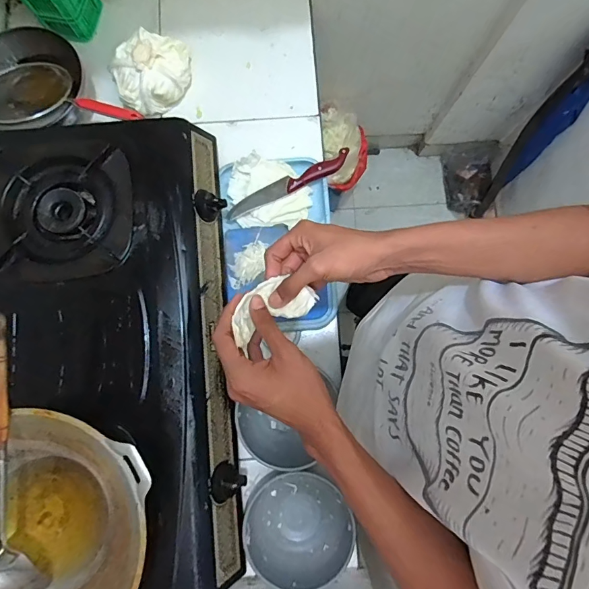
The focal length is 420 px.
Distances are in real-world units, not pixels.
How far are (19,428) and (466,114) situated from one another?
1374 mm

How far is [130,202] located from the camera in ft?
2.074

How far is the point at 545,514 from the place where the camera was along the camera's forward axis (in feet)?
0.800

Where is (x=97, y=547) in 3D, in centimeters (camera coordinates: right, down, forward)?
(-25.1, 32.0, 56.3)

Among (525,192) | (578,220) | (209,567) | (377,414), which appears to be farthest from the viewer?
(525,192)

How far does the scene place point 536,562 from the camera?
0.234 metres

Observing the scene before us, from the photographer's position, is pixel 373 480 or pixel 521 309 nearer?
pixel 521 309

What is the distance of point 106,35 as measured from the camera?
2.786 feet

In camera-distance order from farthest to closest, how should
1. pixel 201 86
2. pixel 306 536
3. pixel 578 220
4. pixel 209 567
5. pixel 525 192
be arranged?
pixel 525 192, pixel 201 86, pixel 306 536, pixel 209 567, pixel 578 220

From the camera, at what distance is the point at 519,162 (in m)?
1.319

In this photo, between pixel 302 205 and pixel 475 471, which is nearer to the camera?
pixel 475 471

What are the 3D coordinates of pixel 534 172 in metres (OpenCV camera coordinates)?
(0.770, -0.396, 1.311)

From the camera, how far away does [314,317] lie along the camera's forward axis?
0.723 metres

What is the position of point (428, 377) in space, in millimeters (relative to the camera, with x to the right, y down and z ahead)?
(127, 77, 404)

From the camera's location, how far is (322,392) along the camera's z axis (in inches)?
15.82

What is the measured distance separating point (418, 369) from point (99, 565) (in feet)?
1.504

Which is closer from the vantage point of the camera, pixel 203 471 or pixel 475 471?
pixel 475 471

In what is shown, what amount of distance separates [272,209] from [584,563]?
0.614 meters

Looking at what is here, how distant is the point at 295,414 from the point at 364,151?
1.033m

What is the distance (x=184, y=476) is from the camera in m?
0.596

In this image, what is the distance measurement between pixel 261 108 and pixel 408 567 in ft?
2.417

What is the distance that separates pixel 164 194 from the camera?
63.9cm

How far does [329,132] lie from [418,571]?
1.086m
